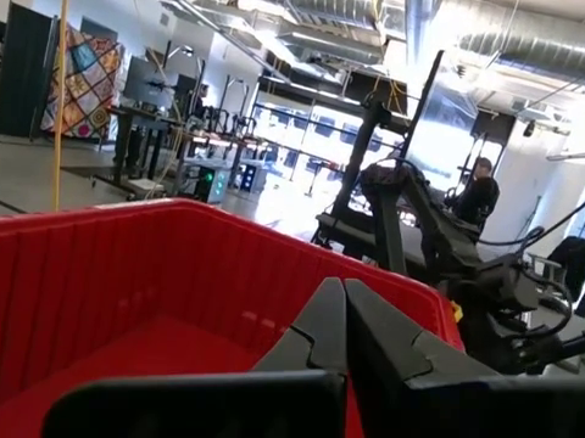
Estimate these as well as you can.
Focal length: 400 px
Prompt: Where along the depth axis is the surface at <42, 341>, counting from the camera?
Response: Roughly 40.3 centimetres from the viewpoint.

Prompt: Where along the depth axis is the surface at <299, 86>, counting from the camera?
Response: Roughly 526.3 centimetres from the viewpoint.

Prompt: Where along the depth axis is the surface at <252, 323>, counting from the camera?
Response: Roughly 62.0 centimetres from the viewpoint.

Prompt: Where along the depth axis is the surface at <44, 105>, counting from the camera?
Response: Roughly 483.3 centimetres from the viewpoint.

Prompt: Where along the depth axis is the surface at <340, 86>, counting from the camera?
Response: Roughly 531.1 centimetres from the viewpoint.

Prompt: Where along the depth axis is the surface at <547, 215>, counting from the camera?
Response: Roughly 480.9 centimetres from the viewpoint.

